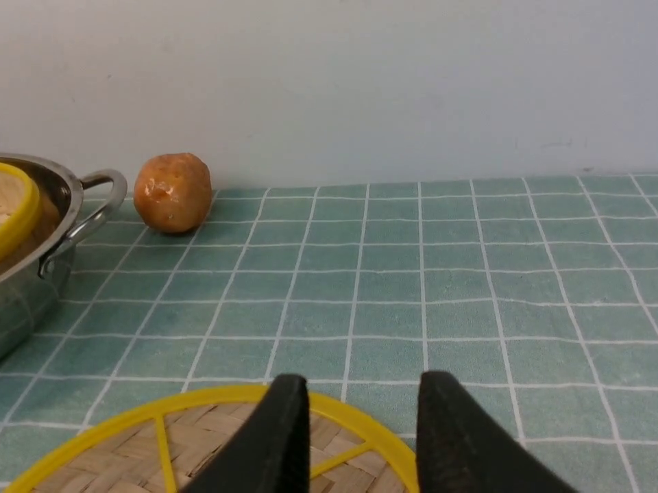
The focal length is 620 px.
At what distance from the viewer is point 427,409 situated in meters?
0.10

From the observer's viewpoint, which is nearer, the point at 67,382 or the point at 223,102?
the point at 67,382

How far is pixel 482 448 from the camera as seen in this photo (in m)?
0.09

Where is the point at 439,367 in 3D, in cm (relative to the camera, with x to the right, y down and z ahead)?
(6.0, 6.7, 34.0)

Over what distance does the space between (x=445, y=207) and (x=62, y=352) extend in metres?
0.30

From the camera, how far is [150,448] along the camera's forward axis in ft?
0.96

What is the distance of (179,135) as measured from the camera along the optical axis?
0.55 m

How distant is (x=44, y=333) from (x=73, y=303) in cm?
3.5

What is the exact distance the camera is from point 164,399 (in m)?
0.32

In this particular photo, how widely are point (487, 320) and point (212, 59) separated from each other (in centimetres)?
29.9

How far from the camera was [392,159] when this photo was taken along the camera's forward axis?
536 millimetres

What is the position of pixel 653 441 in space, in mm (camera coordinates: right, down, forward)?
(148, 89, 281)

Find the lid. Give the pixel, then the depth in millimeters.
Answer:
[115,458], 290 millimeters

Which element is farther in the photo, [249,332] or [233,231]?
[233,231]

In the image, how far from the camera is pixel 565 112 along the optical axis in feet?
1.62

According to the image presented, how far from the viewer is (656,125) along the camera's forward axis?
494mm

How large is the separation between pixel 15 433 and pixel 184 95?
11.68 inches

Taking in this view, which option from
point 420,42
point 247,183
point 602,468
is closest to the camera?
point 602,468
